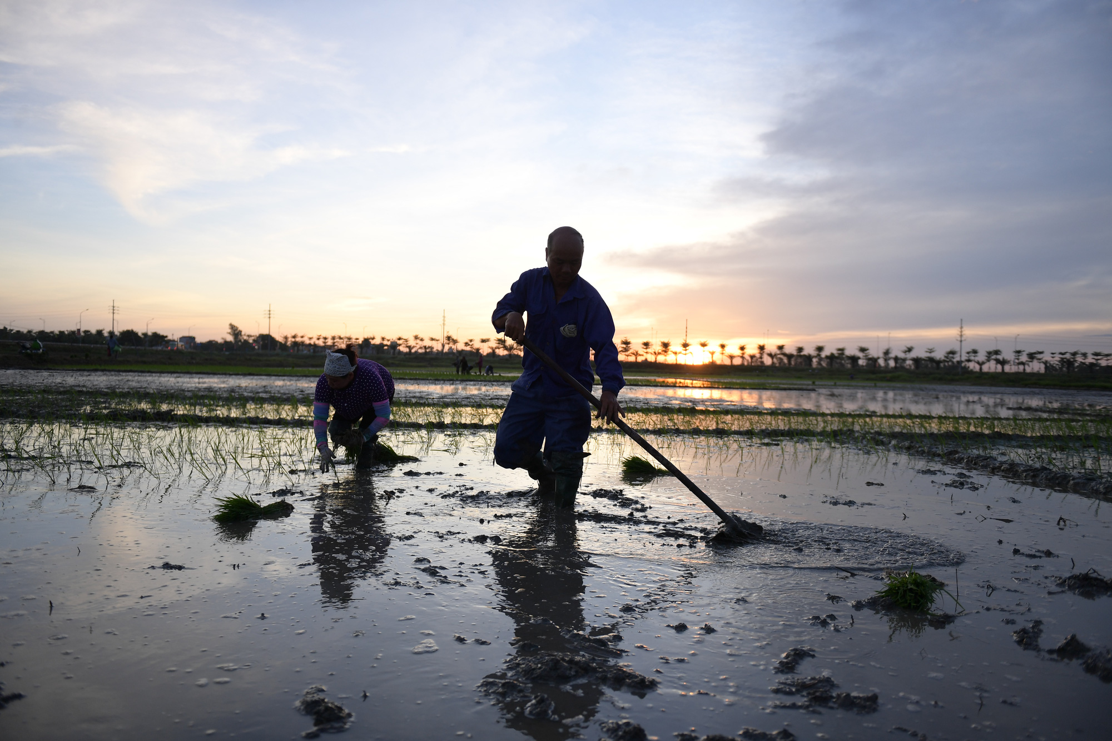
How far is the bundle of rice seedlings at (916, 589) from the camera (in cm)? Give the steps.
Edges: (887, 577), (933, 603)
Real size ≈ 21.6 cm
Apparent size = sqrt((933 - 887)^2 + (603 - 577)^2) = 53 px
Focal length ≈ 620 px
Distance = focal length * real size / apparent size = 620 * 21.6 / 53 = 252.7 cm
